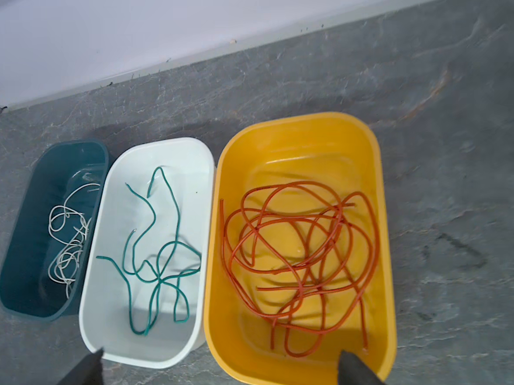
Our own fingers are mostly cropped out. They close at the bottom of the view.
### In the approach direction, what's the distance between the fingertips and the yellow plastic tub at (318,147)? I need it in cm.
27cm

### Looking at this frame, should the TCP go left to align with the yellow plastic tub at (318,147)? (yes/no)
no

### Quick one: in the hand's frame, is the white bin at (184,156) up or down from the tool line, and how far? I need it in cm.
down: 4cm

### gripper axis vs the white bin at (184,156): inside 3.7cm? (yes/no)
no

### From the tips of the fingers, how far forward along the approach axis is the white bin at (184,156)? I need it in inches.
12in

